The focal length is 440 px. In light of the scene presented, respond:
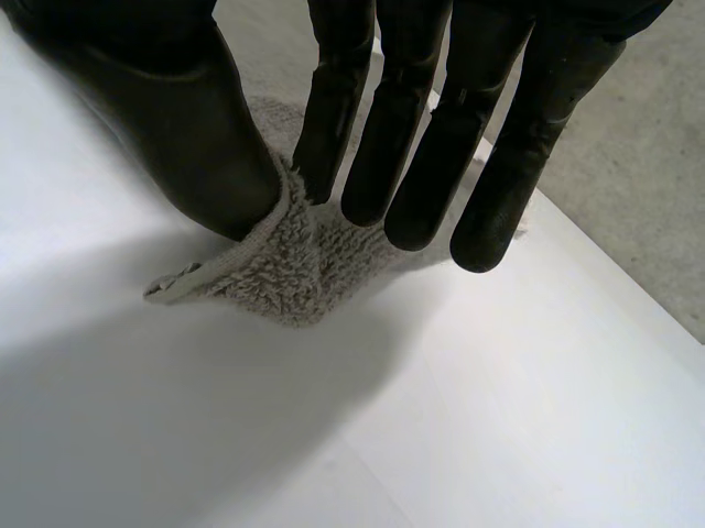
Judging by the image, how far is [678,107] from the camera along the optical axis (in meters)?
0.491

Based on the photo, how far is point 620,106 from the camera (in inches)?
20.45

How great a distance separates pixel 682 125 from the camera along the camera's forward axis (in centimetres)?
49.3

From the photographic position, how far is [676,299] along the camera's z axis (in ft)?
1.751

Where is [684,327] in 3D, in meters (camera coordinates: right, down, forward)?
(0.418, 0.083, 0.534)

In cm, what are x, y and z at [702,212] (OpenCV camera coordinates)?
(41.2, -5.5, 50.1)

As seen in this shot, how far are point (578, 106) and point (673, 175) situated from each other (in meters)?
0.138

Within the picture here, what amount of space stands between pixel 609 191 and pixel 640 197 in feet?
0.112

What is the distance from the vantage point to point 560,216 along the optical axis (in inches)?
21.88

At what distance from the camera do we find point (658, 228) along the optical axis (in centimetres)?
52.8

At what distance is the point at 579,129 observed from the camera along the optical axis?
21.57 inches

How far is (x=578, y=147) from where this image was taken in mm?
554

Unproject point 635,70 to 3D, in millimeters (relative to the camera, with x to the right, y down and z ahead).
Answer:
(336, -223, 504)

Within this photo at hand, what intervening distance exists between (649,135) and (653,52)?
0.304ft

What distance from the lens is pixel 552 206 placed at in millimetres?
567
